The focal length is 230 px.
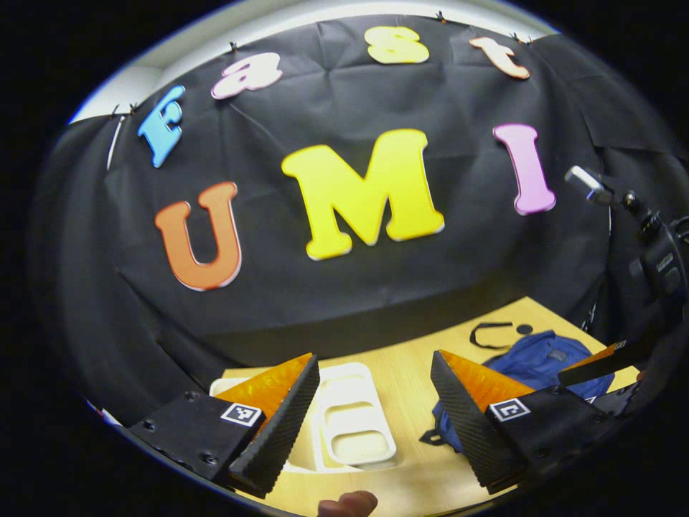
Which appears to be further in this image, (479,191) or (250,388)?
(479,191)

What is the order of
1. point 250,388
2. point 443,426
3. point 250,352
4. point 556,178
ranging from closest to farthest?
point 250,388, point 443,426, point 556,178, point 250,352

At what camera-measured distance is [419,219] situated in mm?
501

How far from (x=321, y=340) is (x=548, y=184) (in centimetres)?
77.3

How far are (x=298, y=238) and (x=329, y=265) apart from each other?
0.099 m

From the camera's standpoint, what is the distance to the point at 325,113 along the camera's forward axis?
1.373 feet

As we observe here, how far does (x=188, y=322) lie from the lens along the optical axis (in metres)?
0.573

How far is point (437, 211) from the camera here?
0.493 metres

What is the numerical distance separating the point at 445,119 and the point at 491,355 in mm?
650

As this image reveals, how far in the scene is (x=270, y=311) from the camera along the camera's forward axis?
572 mm

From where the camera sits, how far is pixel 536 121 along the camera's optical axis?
12.25 inches

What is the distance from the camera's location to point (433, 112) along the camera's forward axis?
403 mm

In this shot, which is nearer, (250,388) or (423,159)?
(250,388)

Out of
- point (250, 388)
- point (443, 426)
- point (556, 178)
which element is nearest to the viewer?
point (250, 388)

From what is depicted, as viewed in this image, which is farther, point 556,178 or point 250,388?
point 556,178

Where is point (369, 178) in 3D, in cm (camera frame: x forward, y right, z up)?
(46.4, 4.9, 19.5)

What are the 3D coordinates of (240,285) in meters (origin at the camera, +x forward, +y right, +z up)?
(0.545, -0.270, -0.076)

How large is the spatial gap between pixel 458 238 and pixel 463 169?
19.3 cm

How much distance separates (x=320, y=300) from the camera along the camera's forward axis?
0.563m

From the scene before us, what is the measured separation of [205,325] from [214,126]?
0.615 meters

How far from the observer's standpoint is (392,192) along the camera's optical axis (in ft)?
1.564

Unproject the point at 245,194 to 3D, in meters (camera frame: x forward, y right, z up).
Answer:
(0.481, -0.234, 0.164)

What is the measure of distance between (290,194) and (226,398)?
0.471 m
